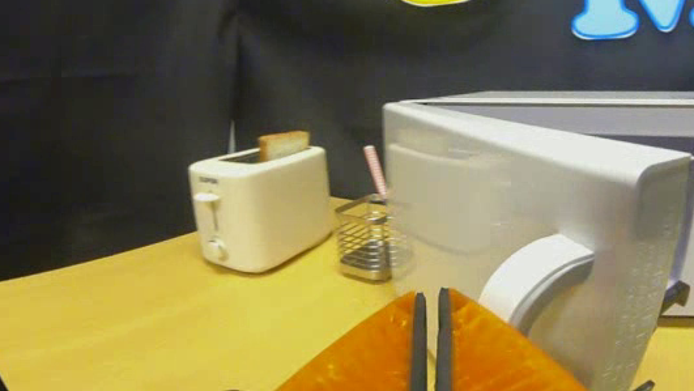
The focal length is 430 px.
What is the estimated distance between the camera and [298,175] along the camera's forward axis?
626 millimetres

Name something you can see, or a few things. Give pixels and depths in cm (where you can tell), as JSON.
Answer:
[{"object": "curved white handle", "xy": [535, 275]}, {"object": "white toaster", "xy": [258, 207], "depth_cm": 55.9}, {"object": "wooden table", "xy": [114, 344], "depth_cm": 40.0}, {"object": "small wire basket", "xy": [369, 237]}, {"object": "orange plate", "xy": [362, 370], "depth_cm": 10.3}]

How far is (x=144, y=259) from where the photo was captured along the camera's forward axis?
659 millimetres

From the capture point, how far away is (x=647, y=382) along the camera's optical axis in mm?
248

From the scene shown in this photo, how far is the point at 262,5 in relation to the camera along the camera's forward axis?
0.98m

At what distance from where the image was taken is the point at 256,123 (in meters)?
1.08

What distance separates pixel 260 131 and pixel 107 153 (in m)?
0.40

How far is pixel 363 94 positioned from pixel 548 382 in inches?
33.07

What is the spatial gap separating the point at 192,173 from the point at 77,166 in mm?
484

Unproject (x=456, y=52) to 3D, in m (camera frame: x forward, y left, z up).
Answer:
(0.724, -0.197, 0.298)

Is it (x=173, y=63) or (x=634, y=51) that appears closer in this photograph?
(x=634, y=51)

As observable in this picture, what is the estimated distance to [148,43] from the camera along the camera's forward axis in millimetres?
906

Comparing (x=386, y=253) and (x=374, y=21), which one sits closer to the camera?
(x=386, y=253)

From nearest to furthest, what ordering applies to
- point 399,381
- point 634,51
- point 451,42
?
point 399,381, point 634,51, point 451,42

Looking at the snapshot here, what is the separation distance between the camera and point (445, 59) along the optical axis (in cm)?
74.1

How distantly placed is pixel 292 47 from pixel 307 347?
2.614ft

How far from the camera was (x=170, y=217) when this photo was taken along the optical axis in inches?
40.67

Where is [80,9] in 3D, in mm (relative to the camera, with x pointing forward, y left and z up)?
(749, 640, 426)
